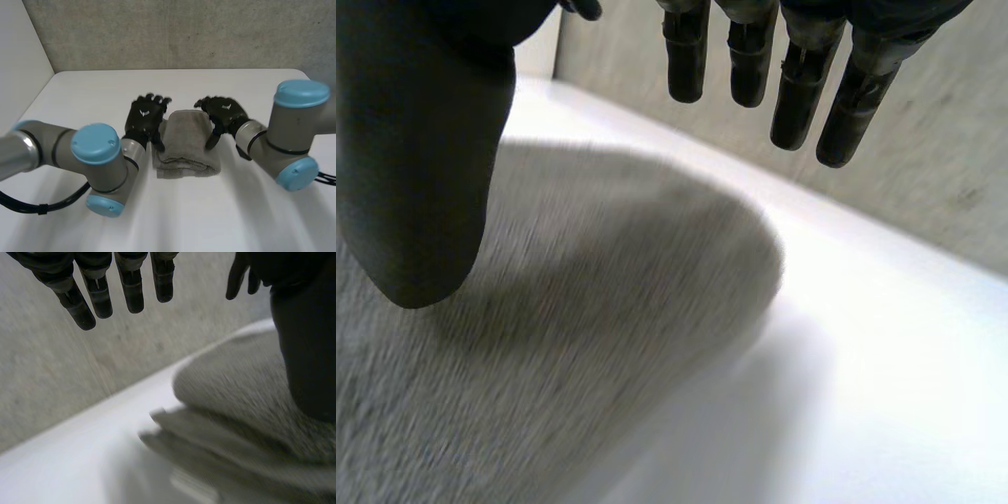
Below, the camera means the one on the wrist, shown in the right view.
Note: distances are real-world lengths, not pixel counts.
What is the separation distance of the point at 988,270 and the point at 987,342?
0.22 m

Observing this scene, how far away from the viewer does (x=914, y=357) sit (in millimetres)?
294

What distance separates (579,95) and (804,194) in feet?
1.54

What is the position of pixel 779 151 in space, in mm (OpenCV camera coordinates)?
(170, -149, 631)

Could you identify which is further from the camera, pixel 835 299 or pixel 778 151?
pixel 778 151

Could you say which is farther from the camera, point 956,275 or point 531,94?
point 531,94

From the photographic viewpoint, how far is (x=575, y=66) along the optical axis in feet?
2.79

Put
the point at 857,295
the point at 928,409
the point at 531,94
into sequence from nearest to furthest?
the point at 928,409, the point at 857,295, the point at 531,94

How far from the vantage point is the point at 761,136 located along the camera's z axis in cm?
64.3

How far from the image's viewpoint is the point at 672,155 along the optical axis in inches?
22.97

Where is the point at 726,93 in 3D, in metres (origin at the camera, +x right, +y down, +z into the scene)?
(0.093, -0.250, 0.664)

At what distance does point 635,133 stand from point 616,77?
0.21 m

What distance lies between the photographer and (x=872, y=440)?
22.5 cm

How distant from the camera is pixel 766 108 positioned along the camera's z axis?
0.63 meters

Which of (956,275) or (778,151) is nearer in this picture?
(956,275)

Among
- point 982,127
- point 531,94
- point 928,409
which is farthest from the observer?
point 531,94

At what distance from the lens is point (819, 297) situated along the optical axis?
332 millimetres

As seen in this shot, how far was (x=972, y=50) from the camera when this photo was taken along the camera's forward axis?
0.47 meters

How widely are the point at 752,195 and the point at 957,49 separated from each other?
28.9cm

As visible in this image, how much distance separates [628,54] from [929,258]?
59.9 centimetres

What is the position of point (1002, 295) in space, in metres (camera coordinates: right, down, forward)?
(0.366, 0.050, 0.448)

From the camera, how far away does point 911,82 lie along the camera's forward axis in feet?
1.68

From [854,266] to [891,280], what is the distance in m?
0.04
